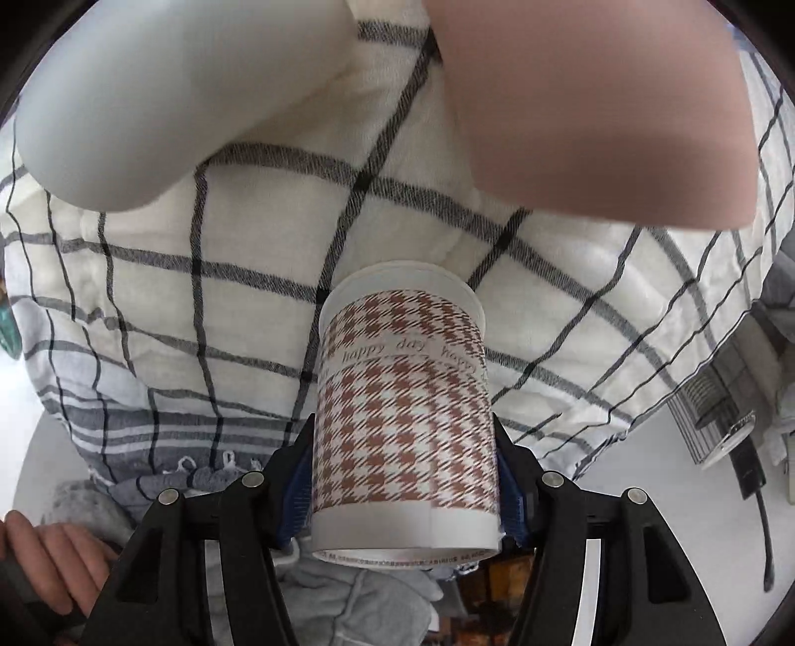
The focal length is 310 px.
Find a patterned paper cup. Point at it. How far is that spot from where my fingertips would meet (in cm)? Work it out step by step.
Where the fingertips would meet: pixel (404, 426), depth ≈ 12.9 cm
Patterned paper cup: pixel (404, 465), depth ≈ 7.0 cm
Forward = object depth - fingertip depth = 7.0 - 12.9 = -5.9 cm
Right of the fingertips ≈ -0.1 cm
Down from the fingertips ≈ -0.7 cm
Straight-line distance = √(forward² + right² + down²) = √((-5.9)² + (-0.1)² + (-0.7)²) = 5.9 cm
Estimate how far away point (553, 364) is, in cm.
15.9
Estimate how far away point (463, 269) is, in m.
0.12
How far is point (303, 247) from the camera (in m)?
0.11
